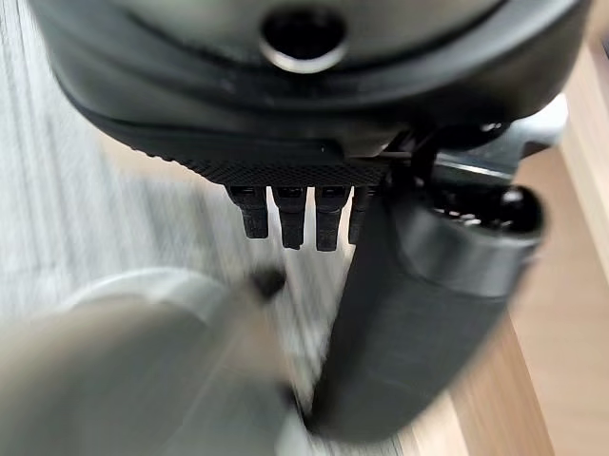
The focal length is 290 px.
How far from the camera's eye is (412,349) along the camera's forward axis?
0.209 ft

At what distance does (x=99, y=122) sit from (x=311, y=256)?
0.590m

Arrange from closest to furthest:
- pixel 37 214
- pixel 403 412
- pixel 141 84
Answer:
pixel 141 84 < pixel 403 412 < pixel 37 214

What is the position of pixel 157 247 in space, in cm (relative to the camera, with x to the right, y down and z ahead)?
(-30.9, 1.5, 56.0)

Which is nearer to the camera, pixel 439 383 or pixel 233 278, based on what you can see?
pixel 439 383

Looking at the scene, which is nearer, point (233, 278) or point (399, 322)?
point (399, 322)

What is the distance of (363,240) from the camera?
66 millimetres

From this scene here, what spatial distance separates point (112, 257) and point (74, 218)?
0.320 ft

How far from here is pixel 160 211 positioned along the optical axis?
0.574 metres

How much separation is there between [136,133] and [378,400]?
0.278 feet

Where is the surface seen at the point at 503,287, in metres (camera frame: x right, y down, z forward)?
(0.035, 0.009, 0.054)

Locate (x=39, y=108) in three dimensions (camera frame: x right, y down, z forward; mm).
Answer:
(-534, -251, 550)

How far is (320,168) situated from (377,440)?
7.8 cm

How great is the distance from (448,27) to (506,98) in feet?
0.052

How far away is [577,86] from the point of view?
0.928 feet

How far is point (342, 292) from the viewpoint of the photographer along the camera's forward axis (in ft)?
0.243

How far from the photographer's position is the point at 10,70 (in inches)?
21.57

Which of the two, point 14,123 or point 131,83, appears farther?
point 14,123

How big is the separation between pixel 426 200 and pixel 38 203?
0.699 m

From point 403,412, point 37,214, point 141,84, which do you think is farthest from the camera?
point 37,214

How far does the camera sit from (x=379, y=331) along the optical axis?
63 millimetres

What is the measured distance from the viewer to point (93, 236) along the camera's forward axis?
533 mm

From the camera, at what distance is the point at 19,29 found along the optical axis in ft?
1.858
